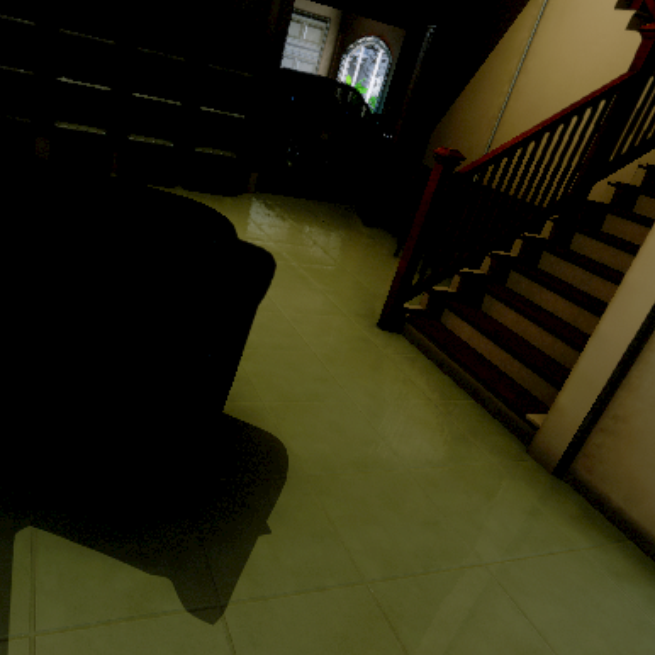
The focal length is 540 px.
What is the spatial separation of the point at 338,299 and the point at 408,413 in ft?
4.71

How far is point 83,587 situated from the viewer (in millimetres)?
1420

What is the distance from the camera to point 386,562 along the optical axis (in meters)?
1.88

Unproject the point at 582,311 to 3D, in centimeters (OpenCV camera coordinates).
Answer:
(143, -8, 337)

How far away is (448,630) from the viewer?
171 cm

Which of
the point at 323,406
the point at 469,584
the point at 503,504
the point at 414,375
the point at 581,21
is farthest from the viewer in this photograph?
the point at 581,21

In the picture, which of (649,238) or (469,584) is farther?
(649,238)

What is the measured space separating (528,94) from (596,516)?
4.40 m

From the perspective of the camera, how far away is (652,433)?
239 centimetres

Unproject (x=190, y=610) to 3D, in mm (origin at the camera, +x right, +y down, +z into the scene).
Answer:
(-392, 804, 1473)

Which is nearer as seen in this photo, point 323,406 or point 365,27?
point 323,406

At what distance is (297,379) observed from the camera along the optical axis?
2839 millimetres

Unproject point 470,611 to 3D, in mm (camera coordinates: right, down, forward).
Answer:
(448, 921, 1804)

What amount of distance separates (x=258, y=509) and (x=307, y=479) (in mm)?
291

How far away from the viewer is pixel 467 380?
326 cm

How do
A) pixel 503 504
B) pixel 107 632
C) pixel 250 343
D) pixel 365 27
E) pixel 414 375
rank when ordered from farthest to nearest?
pixel 365 27 → pixel 414 375 → pixel 250 343 → pixel 503 504 → pixel 107 632

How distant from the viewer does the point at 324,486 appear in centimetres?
214

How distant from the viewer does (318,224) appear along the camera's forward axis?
19.9 feet

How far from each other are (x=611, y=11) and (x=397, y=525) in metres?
4.85

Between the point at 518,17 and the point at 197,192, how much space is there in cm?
364

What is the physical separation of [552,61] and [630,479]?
14.2 feet

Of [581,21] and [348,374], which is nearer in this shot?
[348,374]

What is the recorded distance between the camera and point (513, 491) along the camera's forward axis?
8.20ft
